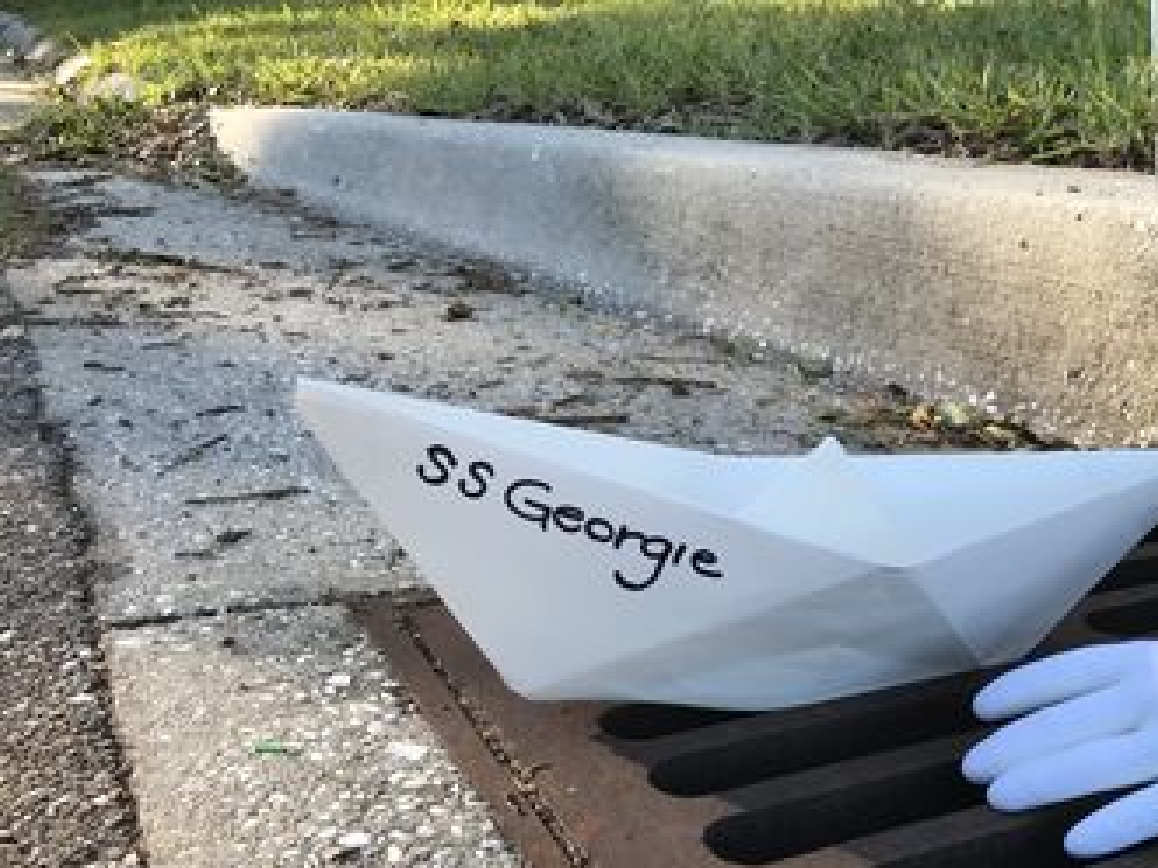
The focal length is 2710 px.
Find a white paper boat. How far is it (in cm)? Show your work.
Position in the image: (739, 551)
Opposite edges: (390, 530), (1110, 565)
Size in the image = sqrt((1110 - 390)^2 + (565 - 530)^2) = 721 px
Physical size: about 23.8 cm
Distance = focal length * physical size / size in the image = 2710 * 23.8 / 721 = 89.5 cm
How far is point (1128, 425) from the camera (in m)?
1.217
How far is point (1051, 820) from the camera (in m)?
0.860
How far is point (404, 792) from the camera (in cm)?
87.2
